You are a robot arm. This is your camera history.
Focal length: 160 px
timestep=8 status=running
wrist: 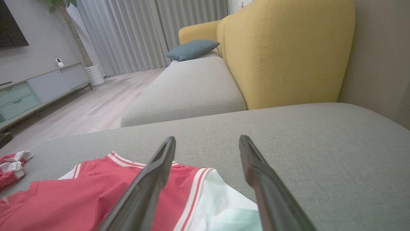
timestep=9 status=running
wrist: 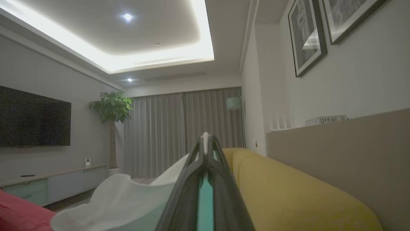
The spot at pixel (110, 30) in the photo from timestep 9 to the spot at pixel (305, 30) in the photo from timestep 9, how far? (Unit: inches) They're about 95.2 inches apart.
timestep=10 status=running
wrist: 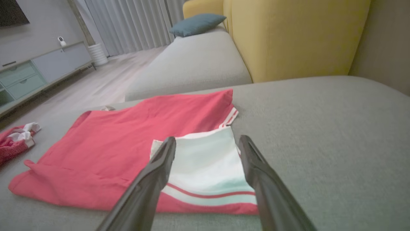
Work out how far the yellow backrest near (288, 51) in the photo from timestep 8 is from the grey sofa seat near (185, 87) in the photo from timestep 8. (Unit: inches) Roughly 18.0 inches in a straight line.
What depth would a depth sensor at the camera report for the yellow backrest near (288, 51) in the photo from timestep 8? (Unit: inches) It's 18.4 inches away.
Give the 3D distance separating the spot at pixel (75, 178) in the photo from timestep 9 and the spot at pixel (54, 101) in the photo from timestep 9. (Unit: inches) Looks like 48.2 inches.
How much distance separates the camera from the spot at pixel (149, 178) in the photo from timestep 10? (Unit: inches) Close to 2.9 inches.
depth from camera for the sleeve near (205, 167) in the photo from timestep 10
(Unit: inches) 8.7 inches, roughly.
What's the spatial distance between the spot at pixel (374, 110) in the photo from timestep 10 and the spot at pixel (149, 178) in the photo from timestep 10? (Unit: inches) Around 15.5 inches.
